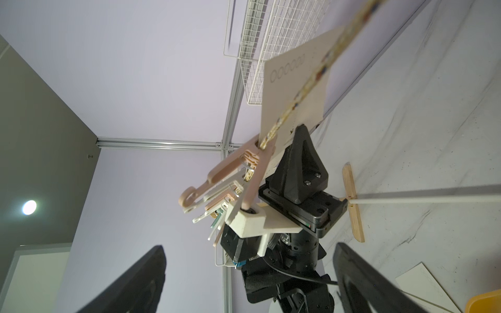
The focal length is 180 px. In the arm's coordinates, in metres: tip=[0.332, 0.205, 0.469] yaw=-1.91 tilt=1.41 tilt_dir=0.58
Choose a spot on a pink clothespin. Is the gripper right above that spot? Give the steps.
Pink clothespin: pixel (225, 168)
Where the gripper would land: right of the image
Offset right in the image ≈ -0.029 m
Offset up in the image ≈ 0.045 m
Image right, in the arm's axes = (cos(yaw), sin(yaw)) = (cos(-1.91), sin(-1.91)) = (-0.333, -0.943)
Image up, in the arm's axes = (-sin(yaw), cos(yaw)) = (0.943, -0.333)
Move = offset right * image right + offset up * image up = -0.029 * (-0.333, -0.943) + 0.045 * (0.943, -0.333) = (0.052, 0.012) m
New position = tip + move = (0.332, 0.205) + (0.052, 0.012) = (0.384, 0.217) m
Distance to move = sqrt(0.052^2 + 0.012^2) = 0.053 m
Lined up (within 0.02 m)? 0.053 >= 0.02, so no
